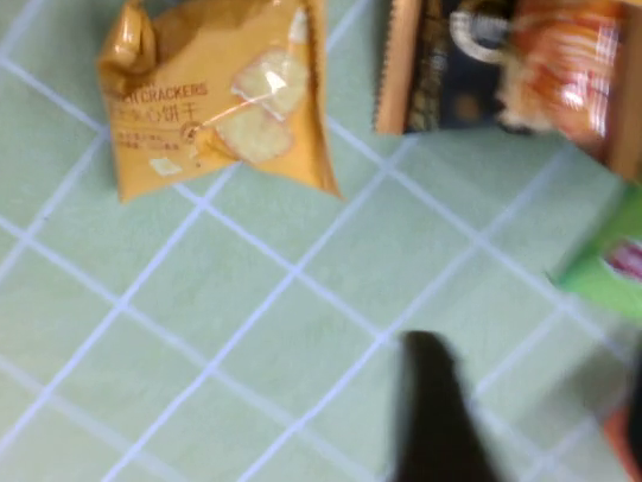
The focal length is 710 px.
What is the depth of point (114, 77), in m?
0.219
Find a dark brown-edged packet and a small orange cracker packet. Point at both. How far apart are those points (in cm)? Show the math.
Dark brown-edged packet: pixel (452, 55), depth ≈ 21.7 cm
Small orange cracker packet: pixel (216, 90), depth ≈ 21.4 cm
Gap across the image ≈ 7.2 cm
Depth gap = 21.7 - 21.4 = 0.3 cm
Distance = sqrt(gap across the image^2 + depth gap^2) = sqrt(7.2^2 + 0.3^2) = 7.2 cm
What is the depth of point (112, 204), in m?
0.248
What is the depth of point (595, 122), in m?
0.192
